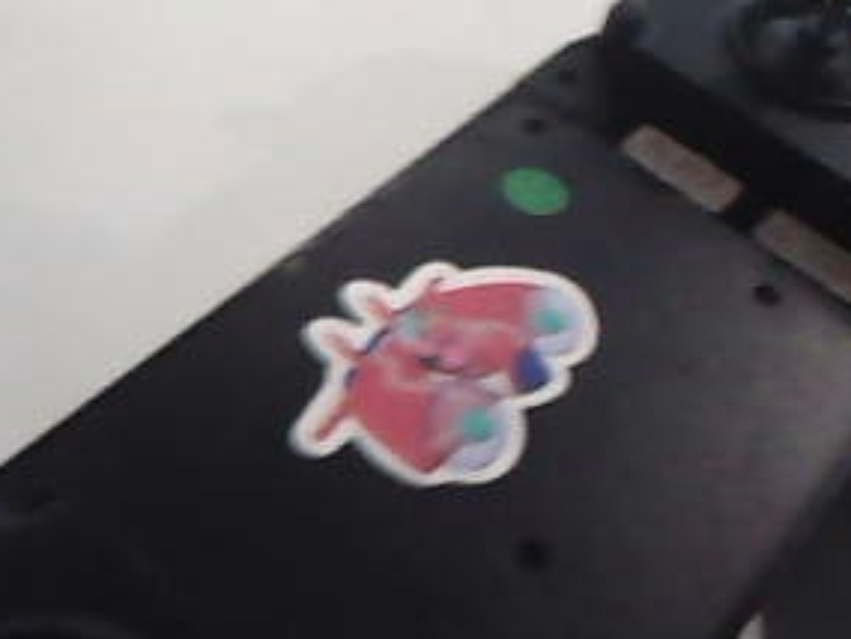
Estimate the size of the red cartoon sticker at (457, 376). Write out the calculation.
Actual size ≈ 3.7 cm
Edges: (317, 360), (567, 389)
Size in the image = √((567 − 317)² + (389 − 360)²) = 252 px
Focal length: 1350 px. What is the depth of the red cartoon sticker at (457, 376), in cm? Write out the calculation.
Distance = focal length × actual size ÷ size in the image = 1350 × 3.7 ÷ 252 = 19.8 cm
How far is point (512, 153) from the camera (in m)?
0.218
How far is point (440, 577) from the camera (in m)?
0.169
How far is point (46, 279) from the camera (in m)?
0.211
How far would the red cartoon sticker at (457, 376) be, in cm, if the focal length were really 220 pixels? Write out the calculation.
Distance = focal length × actual size ÷ size in the image = 220 × 3.7 ÷ 252 = 3.2 cm
